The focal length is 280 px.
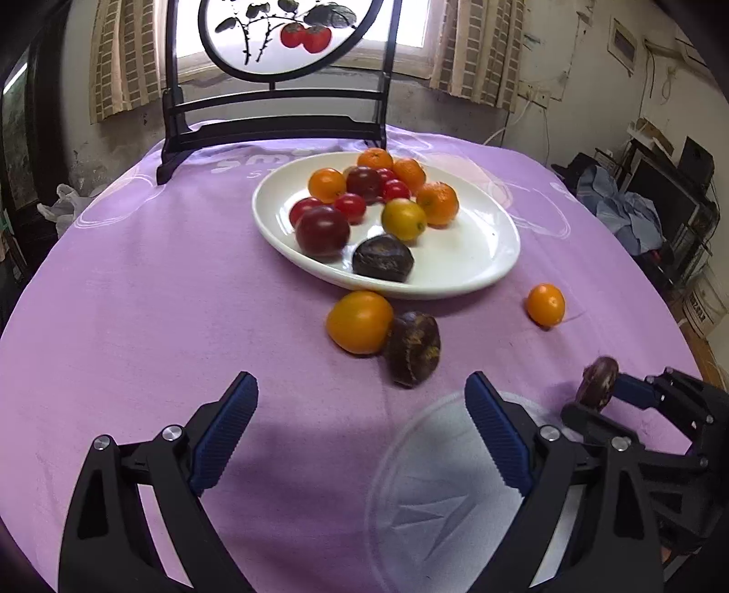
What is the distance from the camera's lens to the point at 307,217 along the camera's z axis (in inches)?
7.60

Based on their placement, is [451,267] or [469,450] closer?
[469,450]

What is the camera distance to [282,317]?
0.603 ft

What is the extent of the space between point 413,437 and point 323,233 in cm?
14.4

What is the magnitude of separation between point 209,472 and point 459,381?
0.147 metres

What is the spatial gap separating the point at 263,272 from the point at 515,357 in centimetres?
20.3

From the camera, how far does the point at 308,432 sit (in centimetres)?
13.6

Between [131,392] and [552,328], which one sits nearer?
[131,392]

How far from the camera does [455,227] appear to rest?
0.897 feet

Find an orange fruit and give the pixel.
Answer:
(360, 322)

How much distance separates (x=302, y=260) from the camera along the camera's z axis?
170 millimetres

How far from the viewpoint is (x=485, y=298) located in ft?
0.713

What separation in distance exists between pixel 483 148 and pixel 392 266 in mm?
496

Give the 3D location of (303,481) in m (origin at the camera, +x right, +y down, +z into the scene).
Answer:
(-0.029, 0.091, 0.118)

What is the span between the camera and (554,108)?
810 mm

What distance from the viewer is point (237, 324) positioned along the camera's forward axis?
175mm

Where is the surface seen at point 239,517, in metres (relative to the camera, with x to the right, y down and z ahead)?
(-0.060, 0.107, 0.098)

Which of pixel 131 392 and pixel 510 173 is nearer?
pixel 131 392
